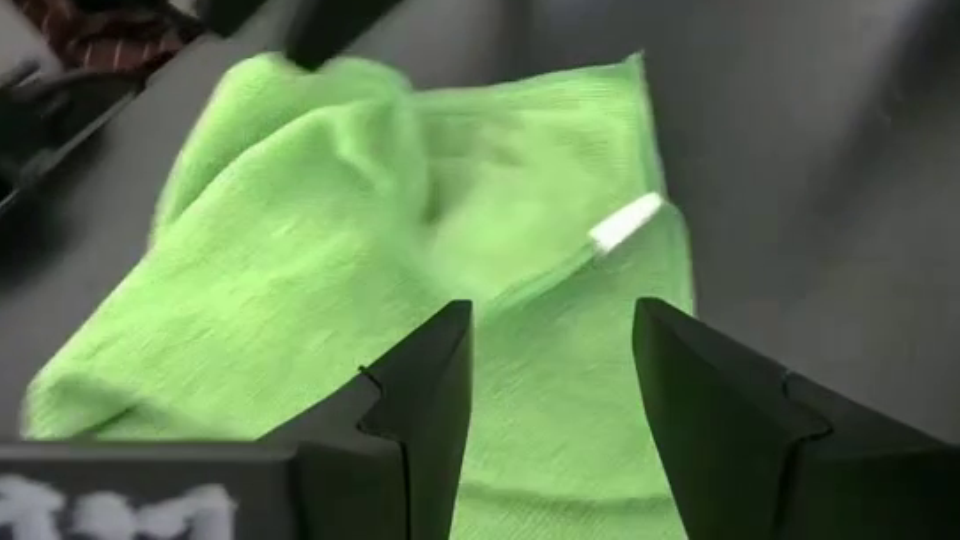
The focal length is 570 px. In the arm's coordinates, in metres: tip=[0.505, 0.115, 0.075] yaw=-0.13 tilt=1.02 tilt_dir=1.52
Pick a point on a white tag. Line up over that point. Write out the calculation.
White tag: at (622, 222)
Where the gripper would land: (562, 430)
Error right in the image ≈ 0.026 m
Error up in the image ≈ 0.071 m
Image right, in the arm's axes = (cos(yaw), sin(yaw)) = (cos(-0.13), sin(-0.13)) = (0.992, -0.130)
Image up, in the arm's axes = (-sin(yaw), cos(yaw)) = (0.130, 0.992)
Move = error right × image right + error up × image up = 0.026 × (0.992, -0.130) + 0.071 × (0.130, 0.992) = (0.035, 0.067) m
Goal = tip + move = (0.505, 0.115) + (0.035, 0.067) = (0.540, 0.182) m
Length of the move = √(0.035² + 0.067²) = 0.076 m
Already lined up (within 0.02 m)? 0.076 ≥ 0.02, so no
